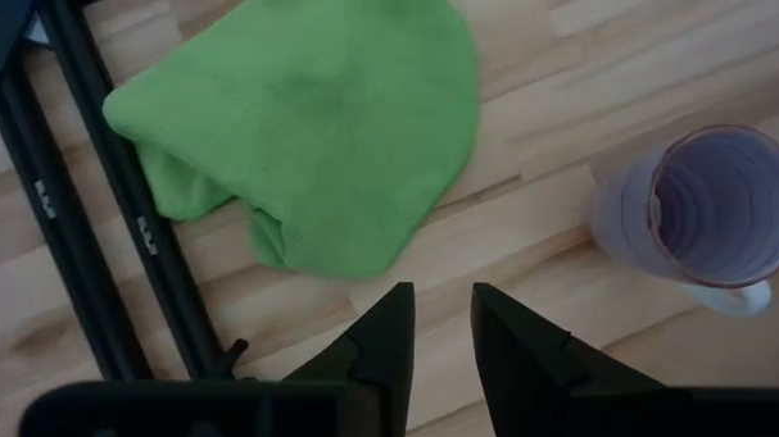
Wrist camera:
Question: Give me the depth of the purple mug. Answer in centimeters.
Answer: 27.4 centimeters

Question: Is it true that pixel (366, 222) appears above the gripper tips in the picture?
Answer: yes

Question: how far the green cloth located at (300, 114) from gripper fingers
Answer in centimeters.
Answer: 21.2 centimeters

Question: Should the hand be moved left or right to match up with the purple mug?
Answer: right

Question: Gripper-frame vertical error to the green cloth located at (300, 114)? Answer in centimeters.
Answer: up by 3.6 centimeters

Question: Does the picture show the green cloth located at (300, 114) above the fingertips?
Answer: yes

